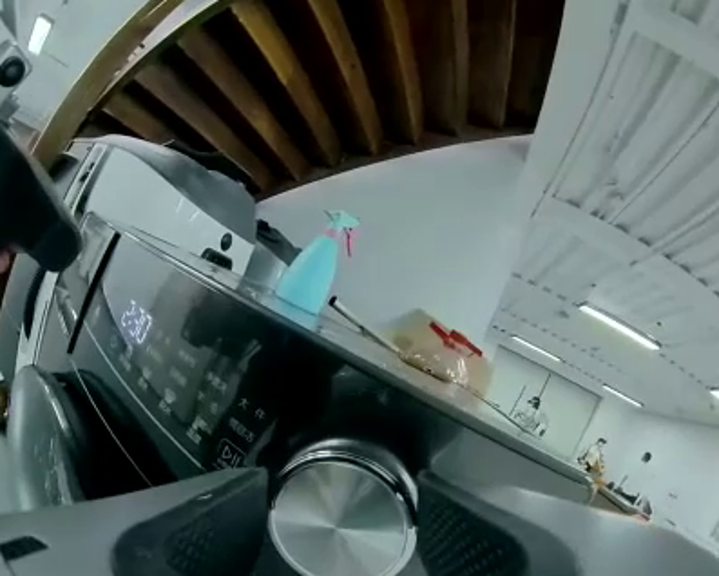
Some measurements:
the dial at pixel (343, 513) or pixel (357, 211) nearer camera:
dial at pixel (343, 513)
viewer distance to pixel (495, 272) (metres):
1.93
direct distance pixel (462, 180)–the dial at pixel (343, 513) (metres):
1.99
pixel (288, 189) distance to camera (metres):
1.97
